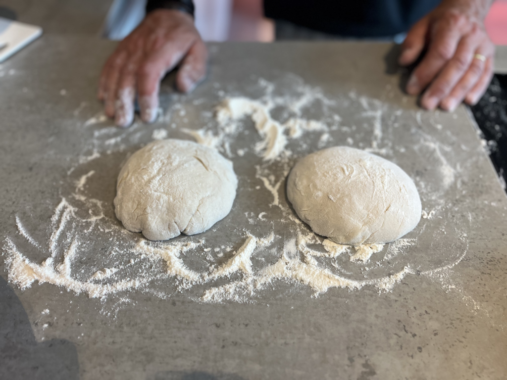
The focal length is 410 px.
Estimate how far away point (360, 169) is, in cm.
56.7
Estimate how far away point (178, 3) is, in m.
0.789
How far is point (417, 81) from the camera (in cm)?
72.3
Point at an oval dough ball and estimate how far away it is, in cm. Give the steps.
Position in the image: (354, 196)
Edges: (288, 178), (420, 214)
Apparent span = √((420 - 288)² + (214 - 178)²) = 137 px
Real span ≈ 18.5 cm
Distance from the camera = focal length × real span / apparent span = 410 × 18.5 / 137 = 55.4 cm
